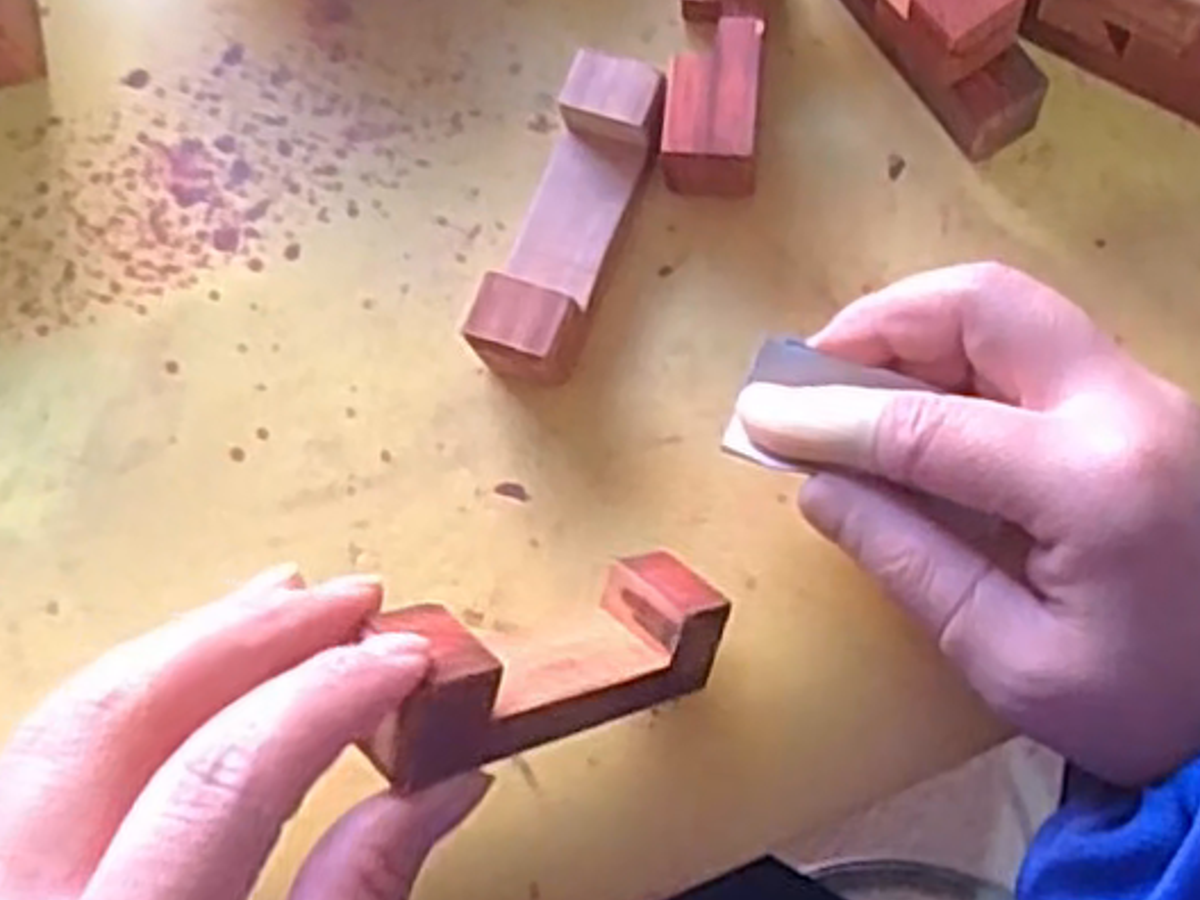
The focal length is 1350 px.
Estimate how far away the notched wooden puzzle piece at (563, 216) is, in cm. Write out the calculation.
Opposite edges: (632, 58), (507, 379)
Real span ≈ 8.2 cm
Apparent span = √((632 - 507)² + (379 - 58)²) = 344 px
Distance from the camera = focal length × real span / apparent span = 1350 × 8.2 / 344 = 32.2 cm
